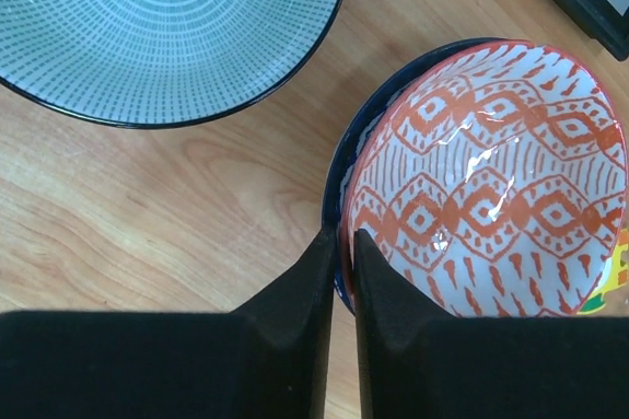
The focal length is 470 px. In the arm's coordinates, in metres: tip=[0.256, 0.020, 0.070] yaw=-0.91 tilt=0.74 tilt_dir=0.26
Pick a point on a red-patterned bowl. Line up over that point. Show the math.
Red-patterned bowl: at (485, 197)
Going straight down, the gripper lands at: (295, 194)
Error right in the image ≈ 0.073 m
Error up in the image ≈ 0.001 m
Image right, in the arm's axes = (cos(yaw), sin(yaw)) = (cos(-0.91), sin(-0.91)) = (0.614, -0.790)
Image up, in the arm's axes = (-sin(yaw), cos(yaw)) = (0.790, 0.614)
Move = error right · image right + error up · image up = 0.073 · (0.614, -0.790) + 0.001 · (0.790, 0.614) = (0.046, -0.057) m
New position = tip + move = (0.256, 0.020) + (0.046, -0.057) = (0.302, -0.037) m
Length of the move = √(0.046² + (-0.057)²) = 0.073 m
Lined up to begin with (within 0.02 m)? 0.073 ≥ 0.02, so no
